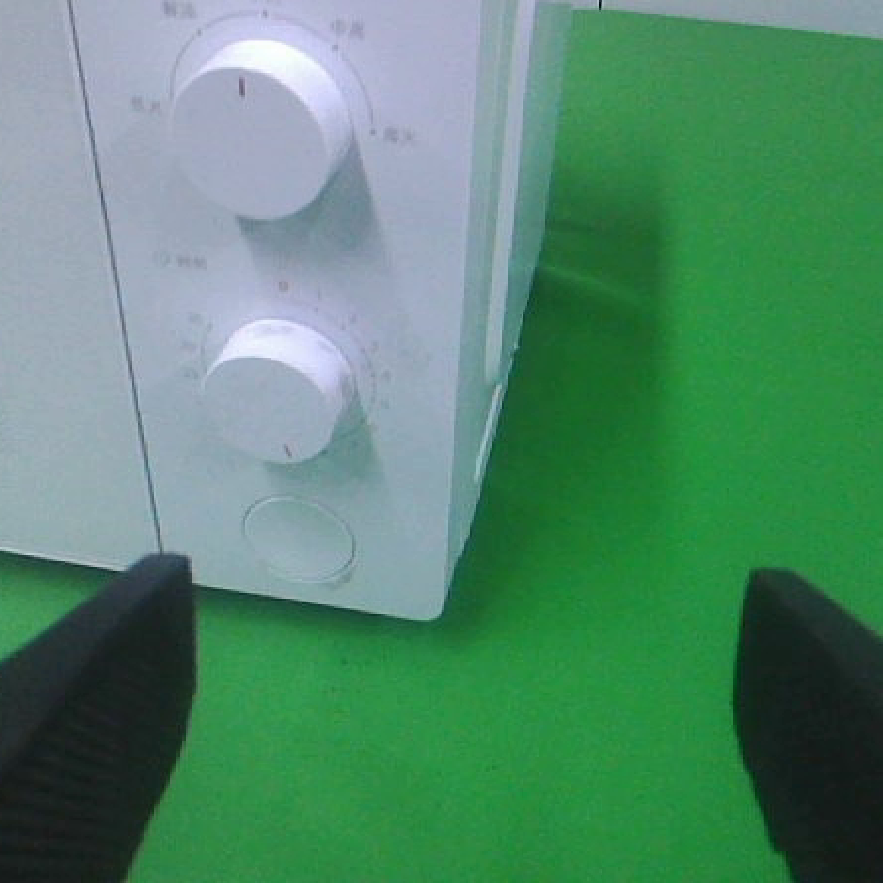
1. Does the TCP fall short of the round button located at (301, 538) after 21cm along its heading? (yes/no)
No.
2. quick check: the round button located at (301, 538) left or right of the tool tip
Left.
